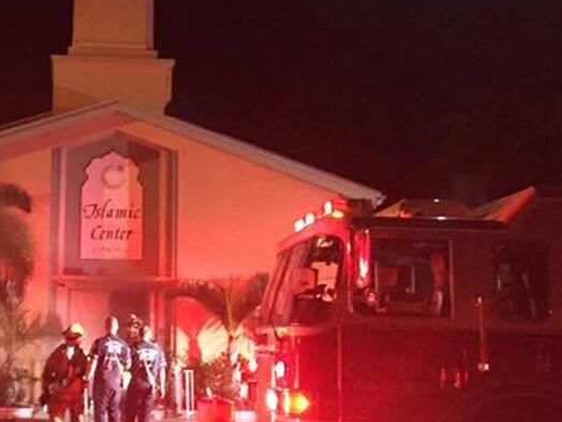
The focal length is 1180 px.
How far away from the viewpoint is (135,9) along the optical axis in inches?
1000

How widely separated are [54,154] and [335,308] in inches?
557

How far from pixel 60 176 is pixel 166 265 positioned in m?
2.54

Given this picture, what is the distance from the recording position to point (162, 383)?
19883mm

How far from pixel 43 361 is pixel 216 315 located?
3225 mm

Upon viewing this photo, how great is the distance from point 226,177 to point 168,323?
2.90 m

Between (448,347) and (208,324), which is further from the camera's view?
(208,324)

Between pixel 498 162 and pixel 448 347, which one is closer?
pixel 448 347

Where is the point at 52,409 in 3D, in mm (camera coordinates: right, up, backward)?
(-2834, -2464, -14541)

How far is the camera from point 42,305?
68.9 ft

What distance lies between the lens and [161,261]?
70.8 feet

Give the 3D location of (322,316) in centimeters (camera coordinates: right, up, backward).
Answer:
(27, -70, -805)

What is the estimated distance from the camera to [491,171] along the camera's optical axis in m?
34.8

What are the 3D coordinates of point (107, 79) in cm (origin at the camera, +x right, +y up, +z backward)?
(-372, 282, -2506)

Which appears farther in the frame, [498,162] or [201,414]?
[498,162]

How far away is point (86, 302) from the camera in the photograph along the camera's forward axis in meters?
21.4

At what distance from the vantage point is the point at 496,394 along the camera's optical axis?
804 centimetres

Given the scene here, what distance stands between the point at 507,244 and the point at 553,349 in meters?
0.75

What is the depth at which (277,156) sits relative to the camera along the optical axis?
2180 cm

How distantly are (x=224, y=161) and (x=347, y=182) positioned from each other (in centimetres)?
228

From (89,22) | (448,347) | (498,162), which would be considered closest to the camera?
(448,347)

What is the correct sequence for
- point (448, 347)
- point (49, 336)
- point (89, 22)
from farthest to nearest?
point (89, 22) > point (49, 336) > point (448, 347)

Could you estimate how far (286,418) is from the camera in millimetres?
8192
